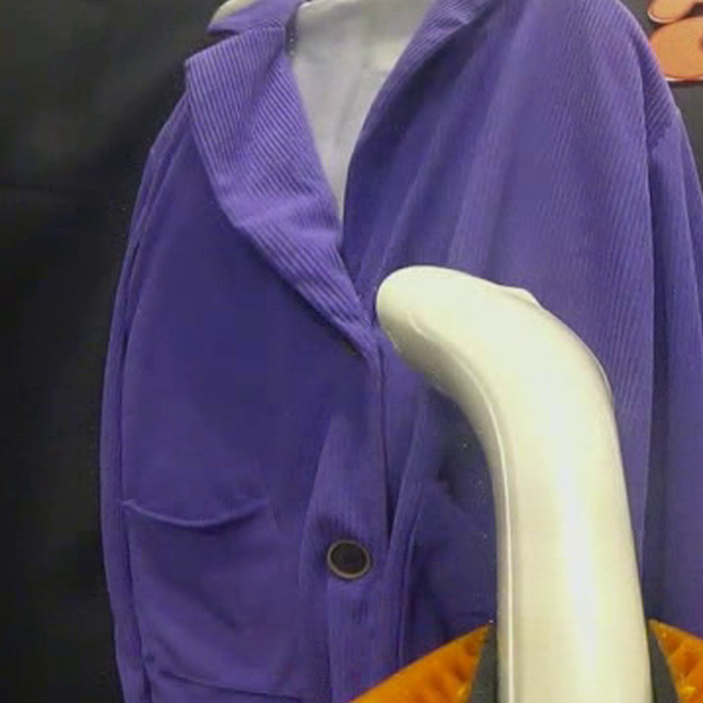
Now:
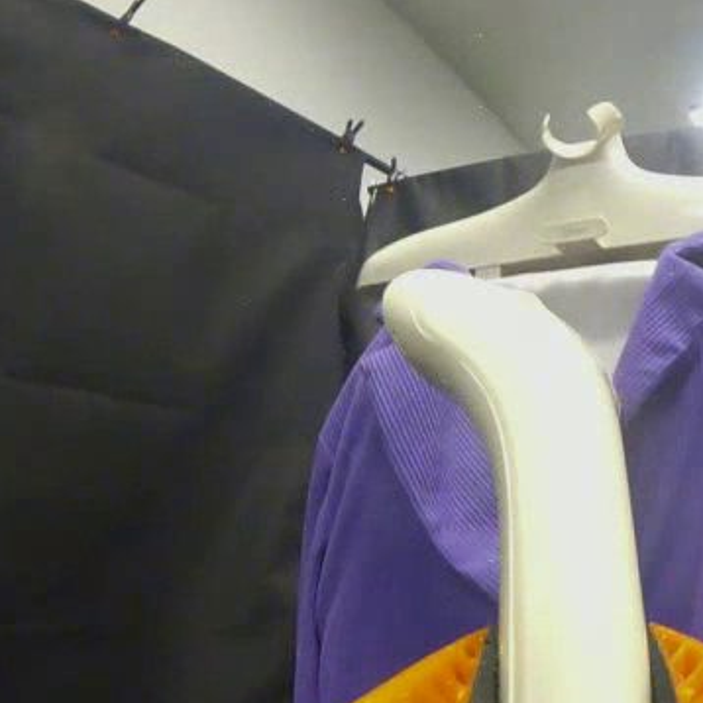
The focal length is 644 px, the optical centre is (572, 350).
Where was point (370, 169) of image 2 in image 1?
out of view
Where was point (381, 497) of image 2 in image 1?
[189, 185]
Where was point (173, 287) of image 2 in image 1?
[56, 85]
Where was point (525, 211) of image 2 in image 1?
out of view
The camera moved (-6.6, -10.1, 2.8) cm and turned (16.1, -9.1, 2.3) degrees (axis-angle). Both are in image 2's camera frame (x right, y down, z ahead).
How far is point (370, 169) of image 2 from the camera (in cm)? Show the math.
Same point in image 1: out of view, so can't triangulate
Depth ≈ 136.5 cm
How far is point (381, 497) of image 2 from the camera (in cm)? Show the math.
Same point in image 1: (189, 185)
Lens distortion: too large to triangulate
Depth ≈ 34.5 cm
